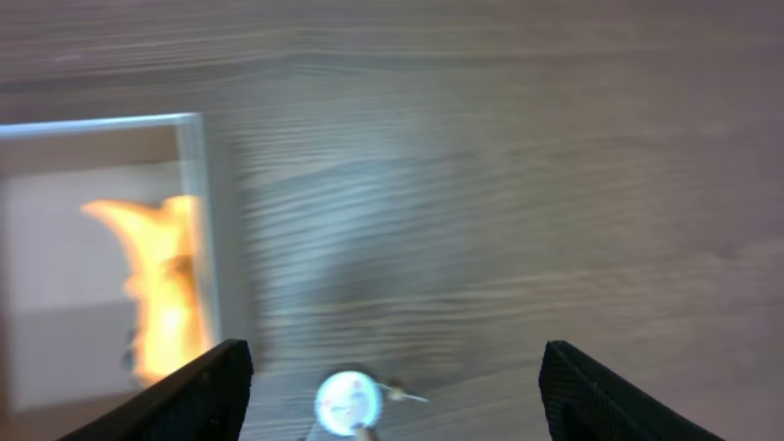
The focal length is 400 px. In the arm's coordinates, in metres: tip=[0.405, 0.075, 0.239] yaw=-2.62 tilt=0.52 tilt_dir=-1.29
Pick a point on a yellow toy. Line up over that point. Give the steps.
Yellow toy: pixel (161, 288)
Where the gripper would land: (349, 281)
Error right in the image ≈ -0.127 m
Error up in the image ≈ 0.000 m
Image right, in the arm's axes = (cos(yaw), sin(yaw)) = (cos(-2.62), sin(-2.62)) = (-0.867, -0.498)
Image up, in the arm's axes = (-sin(yaw), cos(yaw)) = (0.498, -0.867)
Move = error right × image right + error up × image up = -0.127 × (-0.867, -0.498) + 0.000 × (0.498, -0.867) = (0.110, 0.063) m
New position = tip + move = (0.405, 0.075) + (0.110, 0.063) = (0.515, 0.138) m
Length of the move = √(0.110² + 0.063²) = 0.127 m
Lined up already (within 0.02 m)? 0.127 ≥ 0.02, so no
